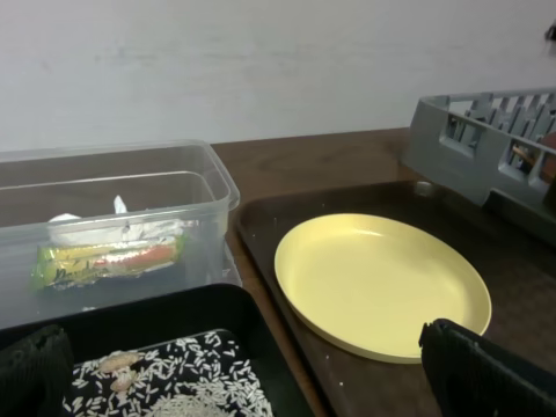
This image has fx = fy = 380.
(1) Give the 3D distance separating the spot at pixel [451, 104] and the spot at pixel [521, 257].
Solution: About 0.303 meters, straight-line.
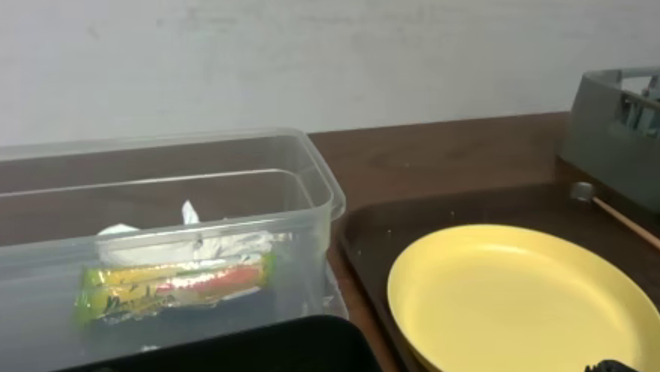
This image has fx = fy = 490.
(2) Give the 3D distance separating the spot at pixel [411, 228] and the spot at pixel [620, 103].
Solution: About 0.274 meters, straight-line.
